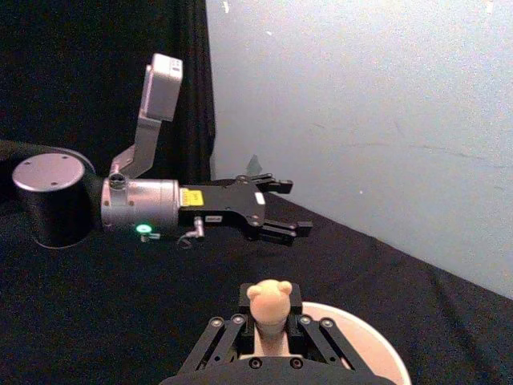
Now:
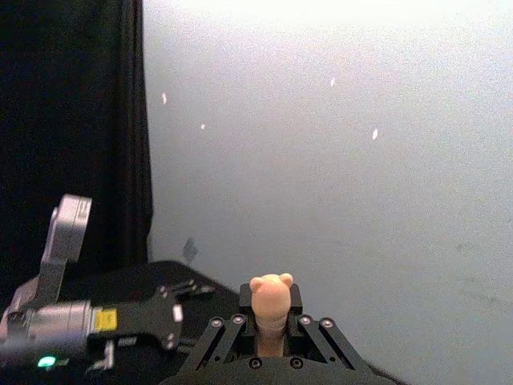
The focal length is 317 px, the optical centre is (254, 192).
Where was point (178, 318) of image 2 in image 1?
[260, 202]
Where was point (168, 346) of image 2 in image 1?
[254, 224]
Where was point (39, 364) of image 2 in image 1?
[138, 229]
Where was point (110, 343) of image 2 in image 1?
[198, 218]
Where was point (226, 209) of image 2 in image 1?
[293, 121]
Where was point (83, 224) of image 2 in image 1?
[178, 77]
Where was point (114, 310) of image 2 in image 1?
[199, 191]
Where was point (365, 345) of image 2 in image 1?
[445, 252]
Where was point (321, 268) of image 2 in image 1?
[400, 174]
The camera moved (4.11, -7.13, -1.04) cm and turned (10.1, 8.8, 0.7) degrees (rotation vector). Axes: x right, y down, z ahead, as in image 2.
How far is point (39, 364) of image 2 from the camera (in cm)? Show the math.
Same point in image 1: (138, 229)
Lens distortion: small
Corrected for the turn = (138, 229) rotated by (-10.1, -8.8, -0.7) degrees = (74, 295)
Shift in y = 295 − 364 = -69 px
Pixels from centre = 295 − 192 = 103 px
Depth = (focal length × move down − pixels from centre × move ahead) ÷ shift = (317 × (-7.13) − 103 × (-1.04)) ÷ (-69) = (-2260.21 − (-107.12)) ÷ (-69) = -2153.09 ÷ (-69) = 31.2 cm
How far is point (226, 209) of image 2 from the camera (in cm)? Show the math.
Same point in image 1: (293, 121)
Lens distortion: small
Corrected for the turn = (293, 121) rotated by (-10.1, -8.8, -0.7) degrees = (243, 178)
Shift in y = 178 − 209 = -31 px
Pixels from centre = 178 − 192 = -14 px
Depth = (focal length × move down − pixels from centre × move ahead) ÷ shift = (317 × (-7.13) − (-14) × (-1.04)) ÷ (-31) = (-2260.21 − 14.56) ÷ (-31) = -2274.77 ÷ (-31) = 73.4 cm
